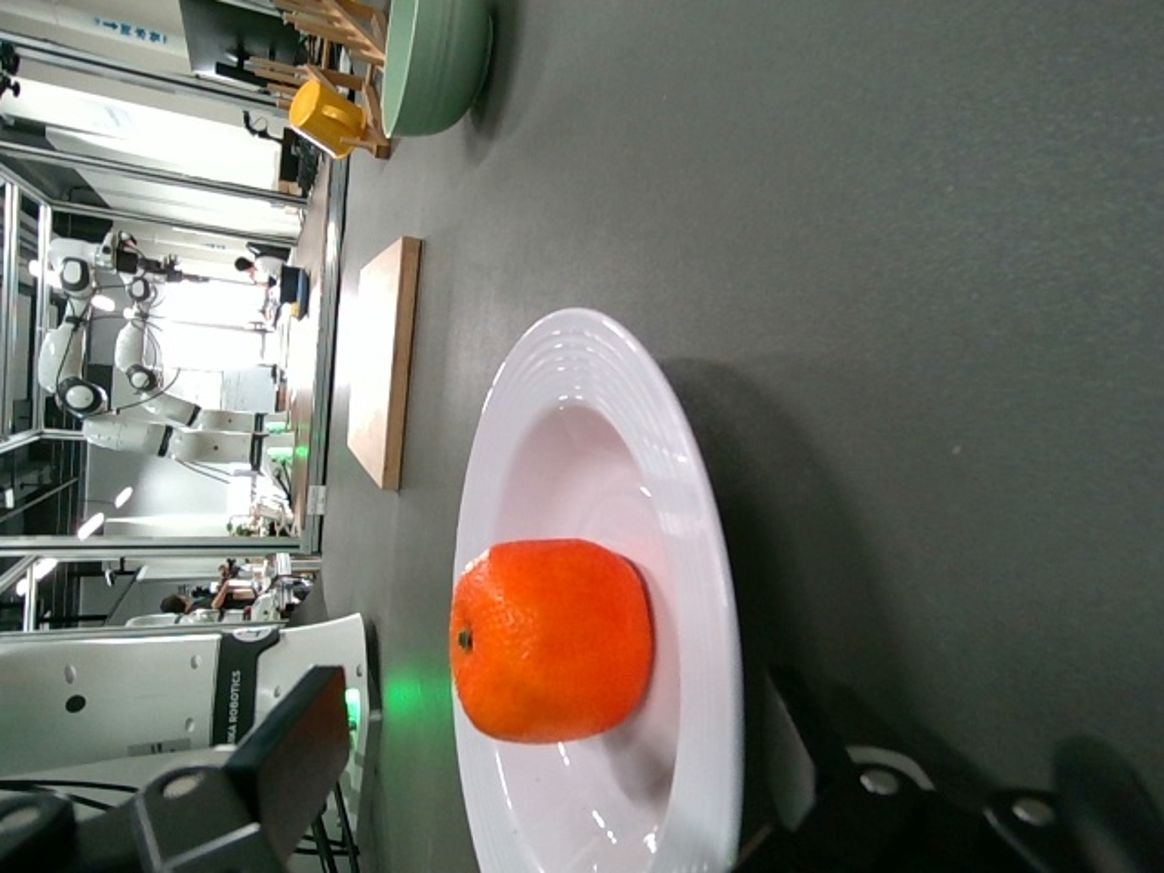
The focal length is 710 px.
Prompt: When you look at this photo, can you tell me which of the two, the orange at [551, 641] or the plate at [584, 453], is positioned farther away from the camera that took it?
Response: The plate

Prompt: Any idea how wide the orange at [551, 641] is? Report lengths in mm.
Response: About 66 millimetres

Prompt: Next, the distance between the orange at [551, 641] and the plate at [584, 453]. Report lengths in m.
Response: About 0.079 metres

